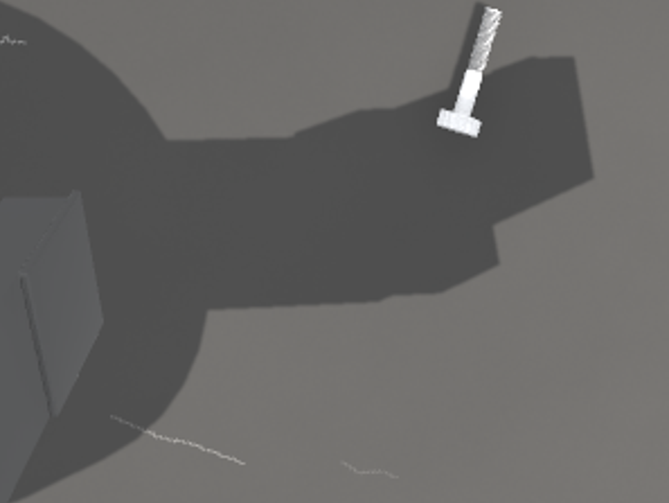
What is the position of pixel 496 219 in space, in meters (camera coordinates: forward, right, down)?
(0.175, 0.028, -0.005)

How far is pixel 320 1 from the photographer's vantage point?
6.73 inches

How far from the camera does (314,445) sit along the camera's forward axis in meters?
0.179

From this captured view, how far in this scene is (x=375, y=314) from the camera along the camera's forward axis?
0.177 m

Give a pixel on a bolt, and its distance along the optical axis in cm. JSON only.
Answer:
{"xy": [471, 80], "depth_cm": 16.8}

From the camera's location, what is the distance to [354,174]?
0.174m

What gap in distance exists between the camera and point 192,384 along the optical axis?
0.178 m

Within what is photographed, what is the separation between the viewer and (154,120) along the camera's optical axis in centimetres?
17.3

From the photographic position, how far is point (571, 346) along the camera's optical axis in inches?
7.00

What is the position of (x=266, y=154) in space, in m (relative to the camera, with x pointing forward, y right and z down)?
(0.174, -0.011, -0.016)

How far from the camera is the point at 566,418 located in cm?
17.9
